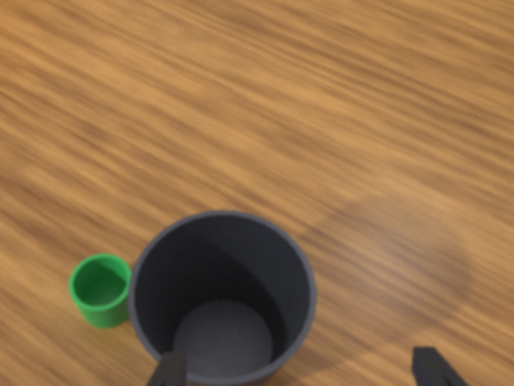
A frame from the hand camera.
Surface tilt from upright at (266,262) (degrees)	10 degrees
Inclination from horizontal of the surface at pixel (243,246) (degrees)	80 degrees
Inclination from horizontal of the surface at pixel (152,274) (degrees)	80 degrees
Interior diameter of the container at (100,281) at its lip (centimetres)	3 cm
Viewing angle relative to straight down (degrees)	35 degrees
